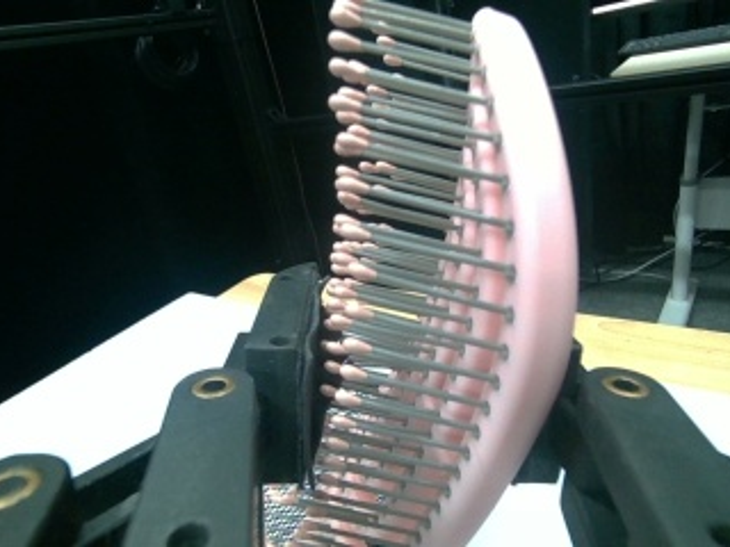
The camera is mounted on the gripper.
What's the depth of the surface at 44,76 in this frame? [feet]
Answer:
3ft
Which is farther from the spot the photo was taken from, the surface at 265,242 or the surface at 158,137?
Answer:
the surface at 265,242
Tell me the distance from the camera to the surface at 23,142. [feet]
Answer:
3ft
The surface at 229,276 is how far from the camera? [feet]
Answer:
5ft
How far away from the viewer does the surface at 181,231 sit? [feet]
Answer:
4ft
